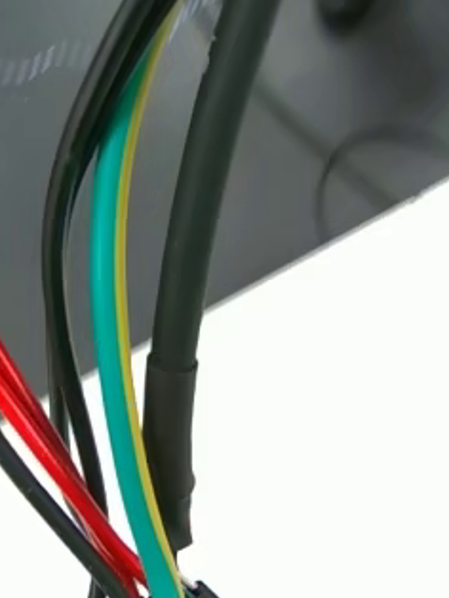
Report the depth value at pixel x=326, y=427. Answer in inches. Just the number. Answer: 13.5
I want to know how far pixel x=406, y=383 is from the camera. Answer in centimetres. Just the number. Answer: 35.3
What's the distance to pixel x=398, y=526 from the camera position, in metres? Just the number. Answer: 0.329
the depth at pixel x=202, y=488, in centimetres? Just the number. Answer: 33.0
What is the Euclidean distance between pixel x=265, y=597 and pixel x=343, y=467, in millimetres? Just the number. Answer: 67
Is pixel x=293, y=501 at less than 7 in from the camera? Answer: Nope
